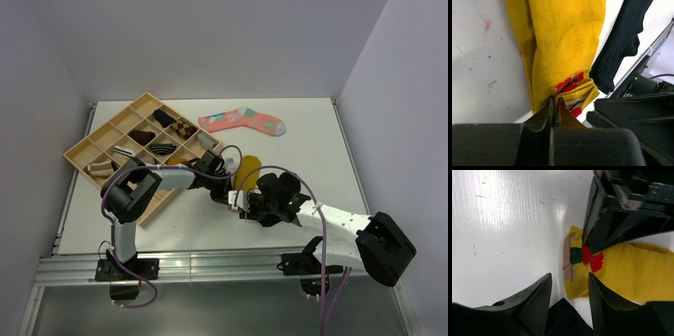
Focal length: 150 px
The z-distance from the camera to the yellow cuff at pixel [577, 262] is 15.5 centimetres.
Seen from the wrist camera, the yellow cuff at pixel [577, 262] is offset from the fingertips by 0.8 centimetres to the right.
